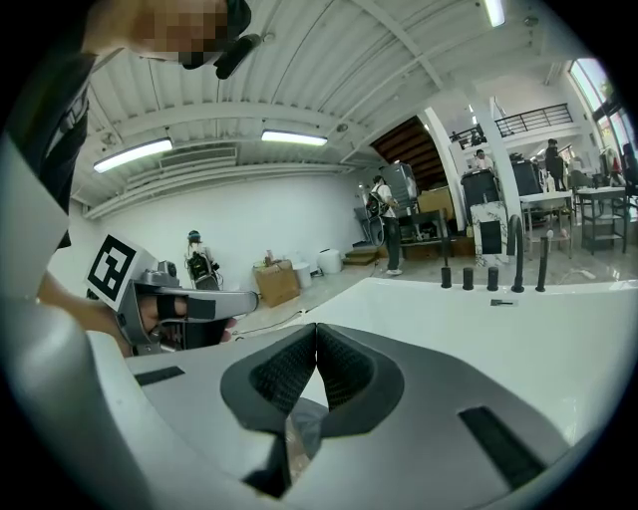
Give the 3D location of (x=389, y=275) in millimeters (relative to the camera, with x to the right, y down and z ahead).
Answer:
(1122, 368, 2293)

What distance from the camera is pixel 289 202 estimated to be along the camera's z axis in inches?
132.05

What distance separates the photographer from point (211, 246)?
2482 mm

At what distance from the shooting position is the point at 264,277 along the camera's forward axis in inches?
87.66

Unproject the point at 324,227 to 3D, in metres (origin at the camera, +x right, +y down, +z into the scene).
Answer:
(0.121, -0.644, 3.823)

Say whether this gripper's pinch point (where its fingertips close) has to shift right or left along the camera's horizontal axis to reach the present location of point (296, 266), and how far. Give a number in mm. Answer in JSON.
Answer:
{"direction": "left", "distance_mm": 451}

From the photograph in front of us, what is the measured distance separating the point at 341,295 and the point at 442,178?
168.31 inches

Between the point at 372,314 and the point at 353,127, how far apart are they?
3210 millimetres

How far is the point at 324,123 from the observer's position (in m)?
2.052

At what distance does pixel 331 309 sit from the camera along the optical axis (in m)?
0.748

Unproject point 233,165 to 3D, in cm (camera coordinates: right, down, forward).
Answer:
(-159.5, -161.4, 234.9)

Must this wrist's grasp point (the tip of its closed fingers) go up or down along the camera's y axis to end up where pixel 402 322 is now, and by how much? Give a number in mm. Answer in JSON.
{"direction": "down", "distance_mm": 313}

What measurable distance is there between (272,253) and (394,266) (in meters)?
2.347

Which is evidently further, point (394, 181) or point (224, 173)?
point (394, 181)

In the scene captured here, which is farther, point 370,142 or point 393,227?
point 370,142

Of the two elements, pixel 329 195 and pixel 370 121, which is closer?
pixel 370 121

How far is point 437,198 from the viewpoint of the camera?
6.939 ft

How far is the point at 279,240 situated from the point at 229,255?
1069 millimetres

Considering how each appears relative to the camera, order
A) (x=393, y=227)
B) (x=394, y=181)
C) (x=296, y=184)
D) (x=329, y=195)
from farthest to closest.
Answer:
(x=329, y=195) > (x=296, y=184) > (x=394, y=181) > (x=393, y=227)

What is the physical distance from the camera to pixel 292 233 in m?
3.355

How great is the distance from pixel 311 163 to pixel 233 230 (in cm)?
224.8

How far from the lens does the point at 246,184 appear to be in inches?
112.23

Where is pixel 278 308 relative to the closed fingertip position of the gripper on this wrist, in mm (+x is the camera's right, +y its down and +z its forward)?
(-629, 810, 2103)

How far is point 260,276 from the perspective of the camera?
2256mm

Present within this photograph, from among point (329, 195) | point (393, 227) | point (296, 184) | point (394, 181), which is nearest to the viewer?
point (393, 227)

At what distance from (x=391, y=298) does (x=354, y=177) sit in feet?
15.535

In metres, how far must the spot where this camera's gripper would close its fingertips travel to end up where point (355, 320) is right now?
0.750
